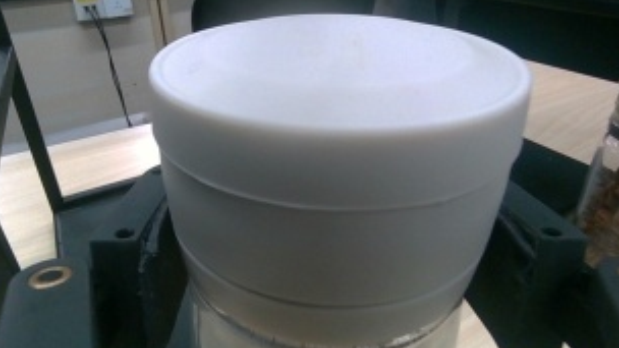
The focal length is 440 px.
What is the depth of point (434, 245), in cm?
6.2
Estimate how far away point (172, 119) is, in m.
0.060
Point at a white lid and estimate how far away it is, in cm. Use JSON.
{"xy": [318, 100], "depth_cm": 5.7}
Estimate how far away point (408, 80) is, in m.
0.064
